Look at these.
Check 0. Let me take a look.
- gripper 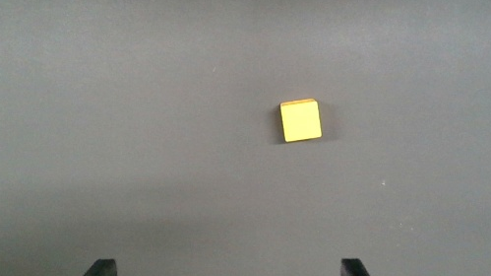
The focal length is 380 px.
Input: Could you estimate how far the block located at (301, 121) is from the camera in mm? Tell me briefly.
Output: 524 millimetres.
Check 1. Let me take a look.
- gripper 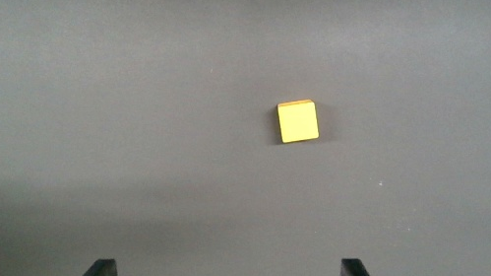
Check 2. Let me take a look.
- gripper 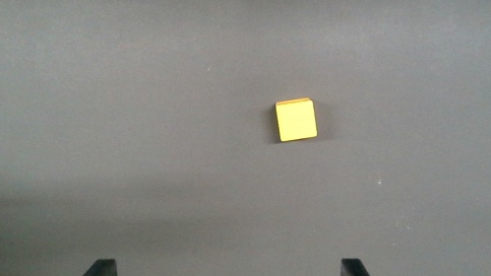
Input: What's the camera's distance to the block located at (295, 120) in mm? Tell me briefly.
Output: Its depth is about 521 millimetres.
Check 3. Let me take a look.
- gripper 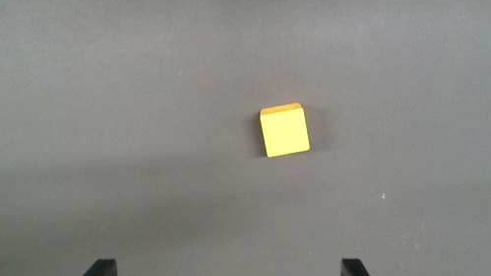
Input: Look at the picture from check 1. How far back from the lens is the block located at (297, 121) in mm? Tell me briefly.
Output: Around 525 millimetres.
